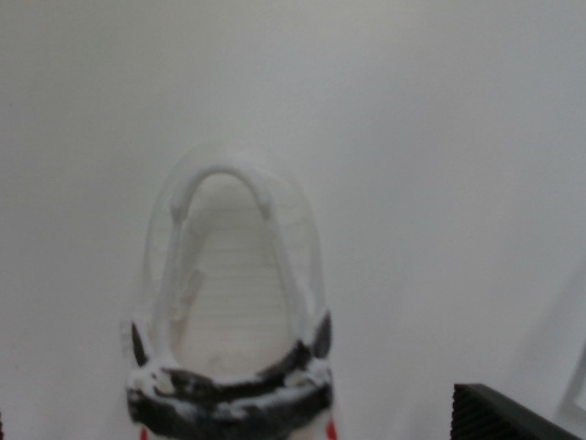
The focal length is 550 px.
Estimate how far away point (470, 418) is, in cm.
10.1
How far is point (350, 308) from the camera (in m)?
0.160
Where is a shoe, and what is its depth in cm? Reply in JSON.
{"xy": [227, 304], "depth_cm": 16.2}
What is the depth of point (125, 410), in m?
0.164
